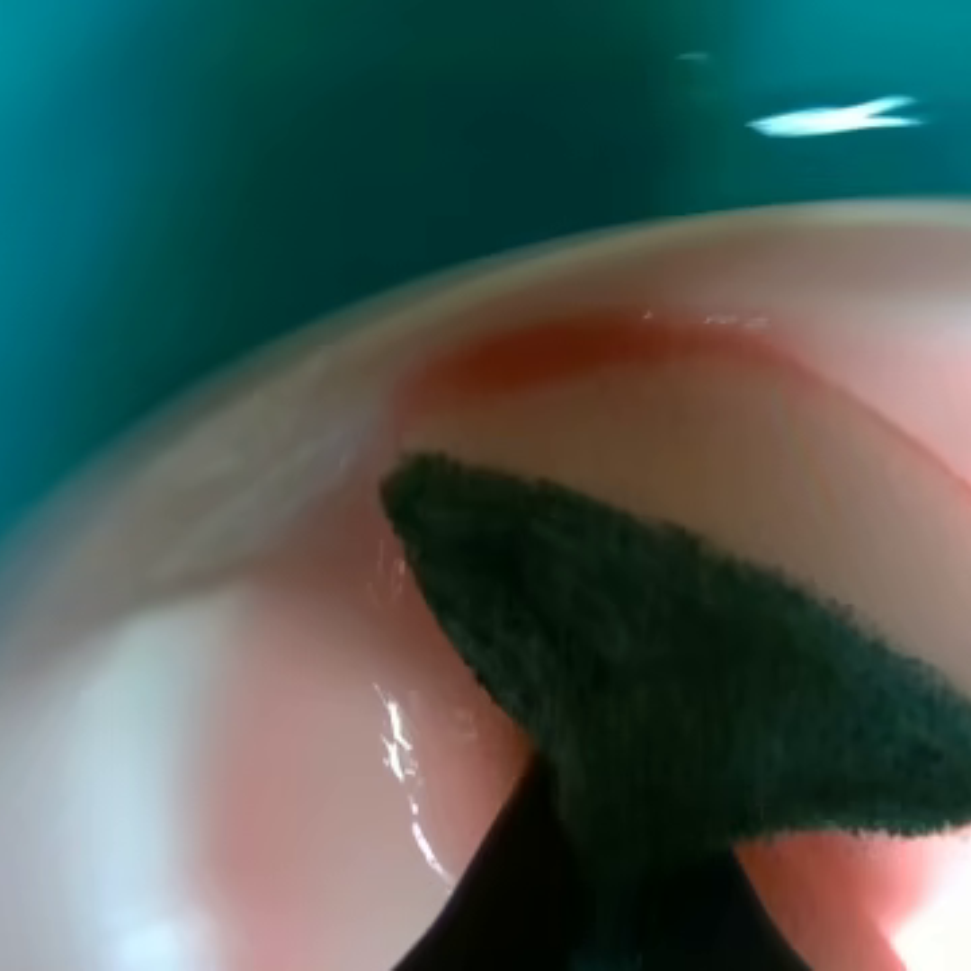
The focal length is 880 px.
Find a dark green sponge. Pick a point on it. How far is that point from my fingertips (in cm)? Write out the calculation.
Where the fingertips would meet: pixel (593, 797), depth ≈ 9.5 cm
Dark green sponge: pixel (619, 616), depth ≈ 8.5 cm
Forward = object depth - fingertip depth = 8.5 - 9.5 = -1.0 cm
Right of the fingertips ≈ 0.3 cm
Down from the fingertips ≈ -2.1 cm
Straight-line distance = sqrt(forward^2 + right^2 + down^2) = sqrt((-1.0)^2 + 0.3^2 + (-2.1)^2) = 2.3 cm
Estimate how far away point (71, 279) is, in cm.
8.1
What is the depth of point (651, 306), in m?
0.085
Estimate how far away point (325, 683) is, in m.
0.100
